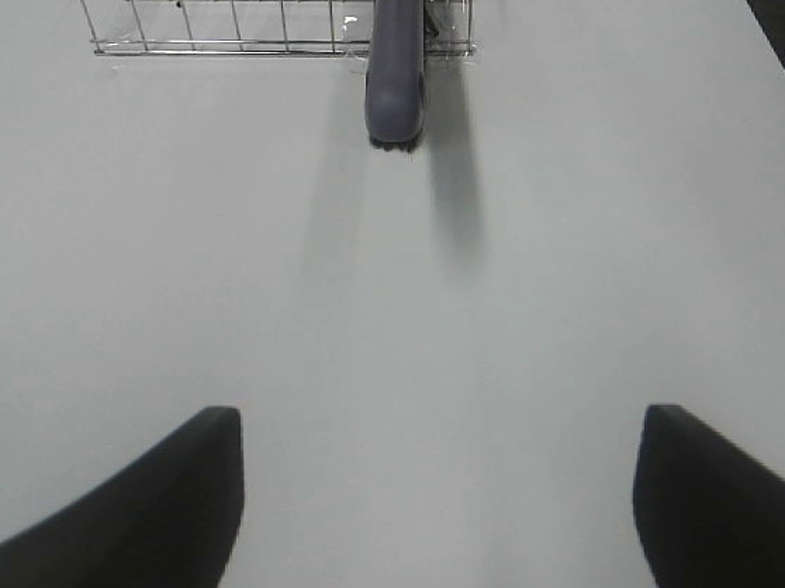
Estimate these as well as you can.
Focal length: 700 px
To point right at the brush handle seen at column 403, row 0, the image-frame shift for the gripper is up.
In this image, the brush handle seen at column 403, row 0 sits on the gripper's left.
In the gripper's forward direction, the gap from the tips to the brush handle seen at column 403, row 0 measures 37.2 centimeters.
